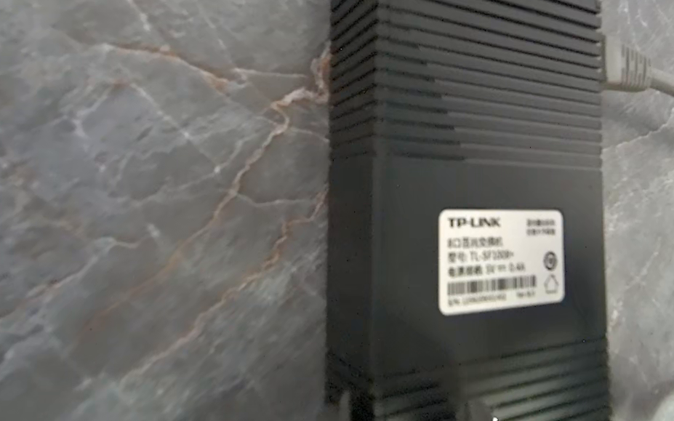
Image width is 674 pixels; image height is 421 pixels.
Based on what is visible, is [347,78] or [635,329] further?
[635,329]

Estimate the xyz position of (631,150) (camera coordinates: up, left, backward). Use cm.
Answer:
(2.0, -10.4, -16.1)

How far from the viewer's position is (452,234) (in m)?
0.100

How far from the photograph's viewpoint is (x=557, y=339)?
0.358 feet

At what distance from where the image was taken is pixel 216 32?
0.107 meters

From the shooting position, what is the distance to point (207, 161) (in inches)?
4.20

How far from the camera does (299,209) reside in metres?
0.115

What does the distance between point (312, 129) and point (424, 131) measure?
1.16 inches

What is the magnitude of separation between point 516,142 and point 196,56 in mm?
72

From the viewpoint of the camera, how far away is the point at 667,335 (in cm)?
16.8

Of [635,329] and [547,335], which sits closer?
[547,335]

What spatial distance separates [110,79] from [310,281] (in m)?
0.057

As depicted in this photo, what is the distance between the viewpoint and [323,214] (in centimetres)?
11.7

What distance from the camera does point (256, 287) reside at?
111 millimetres

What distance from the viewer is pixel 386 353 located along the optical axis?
0.311 ft

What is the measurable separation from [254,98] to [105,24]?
0.102 feet

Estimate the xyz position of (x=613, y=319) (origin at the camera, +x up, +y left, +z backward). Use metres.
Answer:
(-0.033, -0.092, -0.157)

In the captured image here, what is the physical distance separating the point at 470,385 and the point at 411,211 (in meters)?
0.035

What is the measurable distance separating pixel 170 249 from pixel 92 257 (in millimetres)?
13

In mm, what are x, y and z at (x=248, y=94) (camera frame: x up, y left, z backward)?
(24, 19, -110)
